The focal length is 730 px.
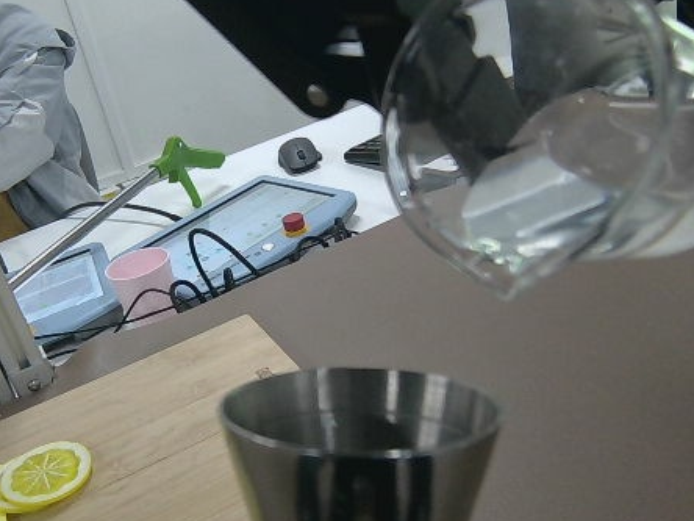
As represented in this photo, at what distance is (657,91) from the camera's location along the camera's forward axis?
125mm

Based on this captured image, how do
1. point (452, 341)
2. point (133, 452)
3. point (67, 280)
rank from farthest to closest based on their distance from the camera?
point (67, 280) → point (452, 341) → point (133, 452)

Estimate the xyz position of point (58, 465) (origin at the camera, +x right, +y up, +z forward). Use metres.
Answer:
(-0.187, -0.133, 0.458)

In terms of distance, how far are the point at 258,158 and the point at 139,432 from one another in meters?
0.885

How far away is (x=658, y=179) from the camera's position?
13.0cm

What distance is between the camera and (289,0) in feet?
0.488

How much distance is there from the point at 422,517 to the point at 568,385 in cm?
40.4

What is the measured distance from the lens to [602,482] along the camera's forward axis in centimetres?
40.8

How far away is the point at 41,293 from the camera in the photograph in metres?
0.917

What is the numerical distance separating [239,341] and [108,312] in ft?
1.094

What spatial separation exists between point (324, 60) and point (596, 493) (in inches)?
12.98

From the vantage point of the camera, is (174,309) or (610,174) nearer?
(610,174)

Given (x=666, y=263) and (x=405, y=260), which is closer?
(x=666, y=263)

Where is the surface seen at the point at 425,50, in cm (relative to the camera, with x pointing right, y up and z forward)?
(1.4, 3.8, 13.5)

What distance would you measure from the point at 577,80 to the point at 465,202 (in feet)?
0.094

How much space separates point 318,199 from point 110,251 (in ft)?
1.008

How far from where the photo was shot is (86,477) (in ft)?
1.475

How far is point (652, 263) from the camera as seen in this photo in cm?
59.4

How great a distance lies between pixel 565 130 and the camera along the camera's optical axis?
13.2cm

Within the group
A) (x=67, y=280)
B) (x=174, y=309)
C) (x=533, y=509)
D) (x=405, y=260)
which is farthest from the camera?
(x=67, y=280)

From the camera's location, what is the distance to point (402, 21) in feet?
0.441

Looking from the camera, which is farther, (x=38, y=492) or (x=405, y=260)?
(x=405, y=260)

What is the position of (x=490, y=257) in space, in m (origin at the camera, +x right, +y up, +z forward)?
(0.027, 0.001, 0.139)
